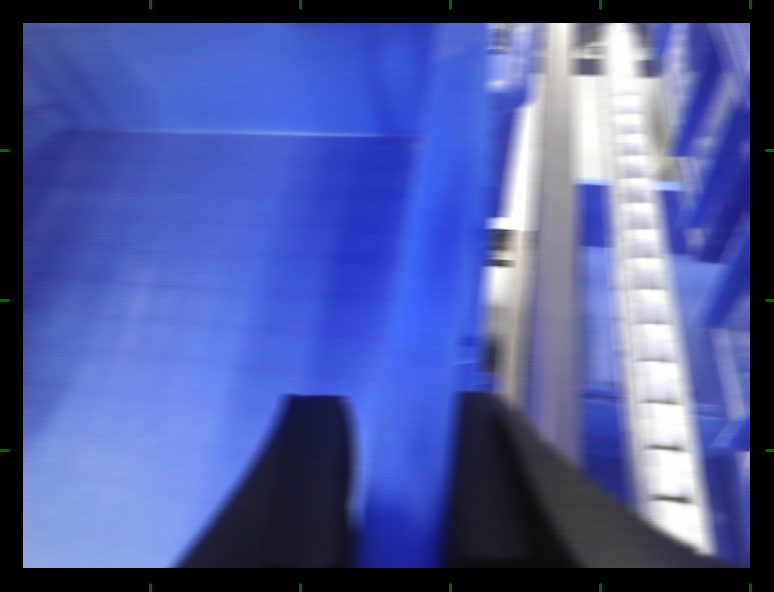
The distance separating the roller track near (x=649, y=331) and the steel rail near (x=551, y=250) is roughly 10.3cm.
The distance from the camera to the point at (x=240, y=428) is 27.9cm.
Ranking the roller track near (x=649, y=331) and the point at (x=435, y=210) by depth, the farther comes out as the roller track near (x=649, y=331).
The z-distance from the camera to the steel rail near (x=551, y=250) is 45.7cm.
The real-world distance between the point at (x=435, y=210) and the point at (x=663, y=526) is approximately 31.0cm.
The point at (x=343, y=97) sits 33.3cm from the camera.
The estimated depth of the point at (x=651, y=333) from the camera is 45.7cm.
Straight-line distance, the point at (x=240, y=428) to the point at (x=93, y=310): 12.3cm.
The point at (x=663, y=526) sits 36.1cm from the camera.
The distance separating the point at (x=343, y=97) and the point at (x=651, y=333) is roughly 30.9cm.
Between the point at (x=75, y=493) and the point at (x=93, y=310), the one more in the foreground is the point at (x=75, y=493).
